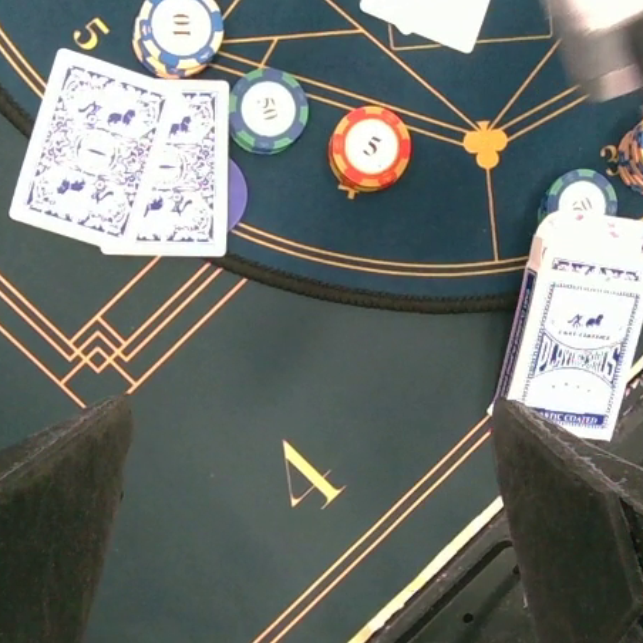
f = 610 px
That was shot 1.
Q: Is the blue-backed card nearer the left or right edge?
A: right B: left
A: B
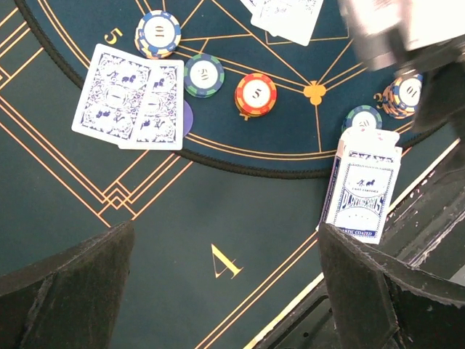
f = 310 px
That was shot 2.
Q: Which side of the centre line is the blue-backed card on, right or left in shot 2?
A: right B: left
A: B
